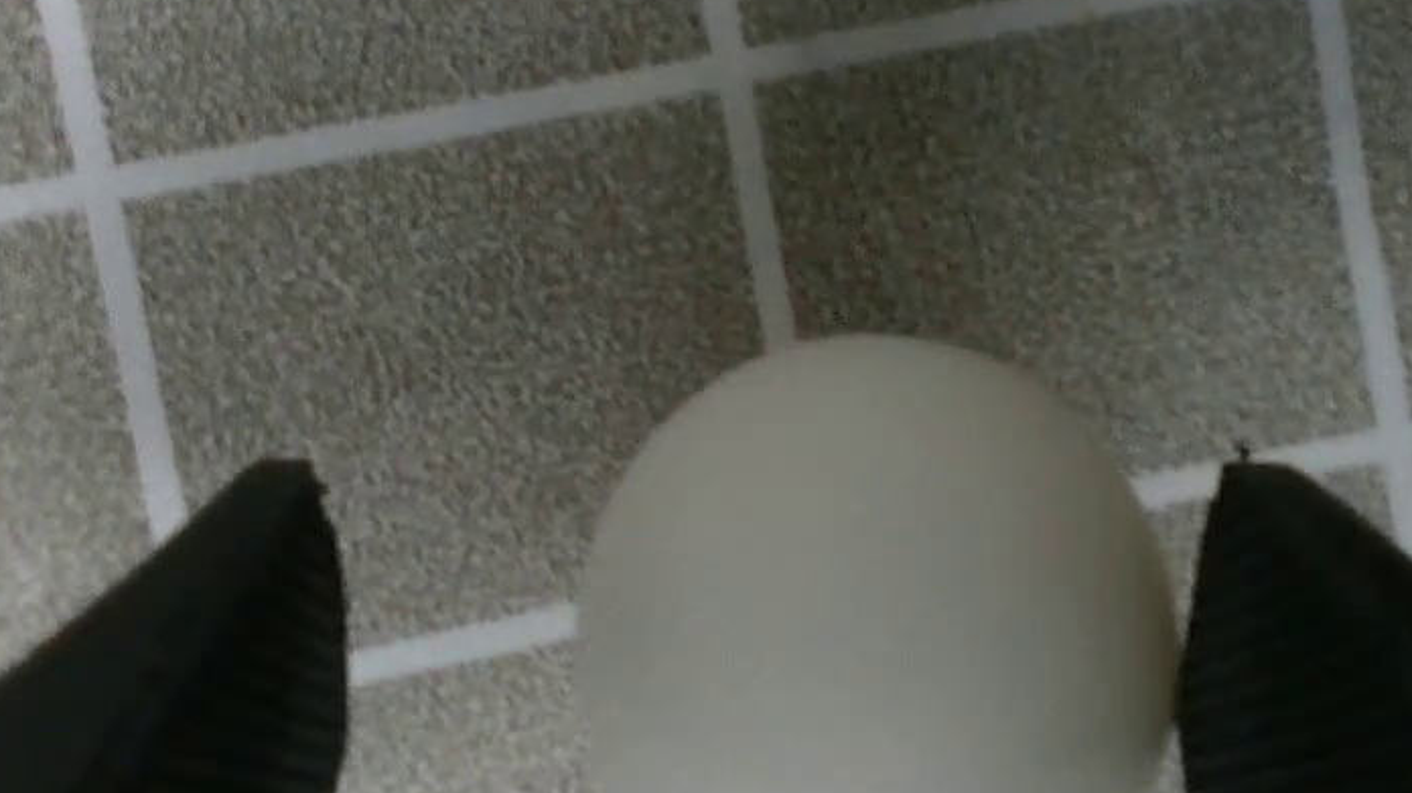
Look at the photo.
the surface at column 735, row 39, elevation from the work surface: 0.0 centimeters
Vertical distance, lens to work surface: 14.0 centimeters
